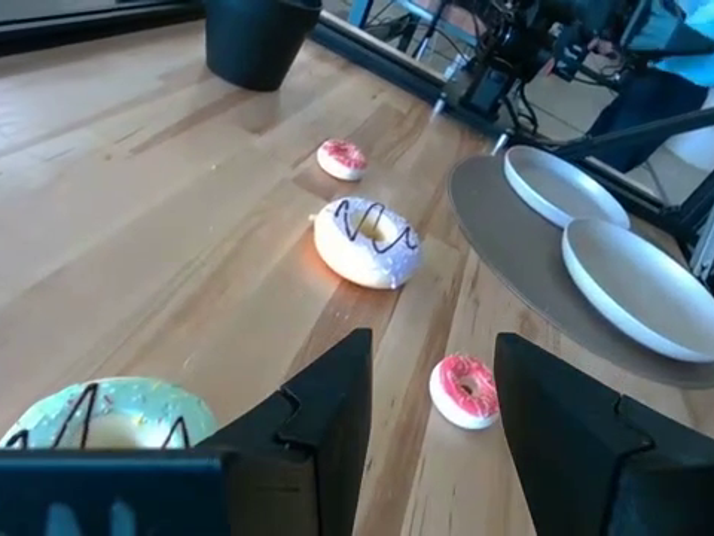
Say the depth of the red-pink donut seen at (342, 161). No need to be exact. -> 18 in
How wide is the red-pink donut seen at (342, 161) from the gripper's point of view? No need to be exact. -> 2 in
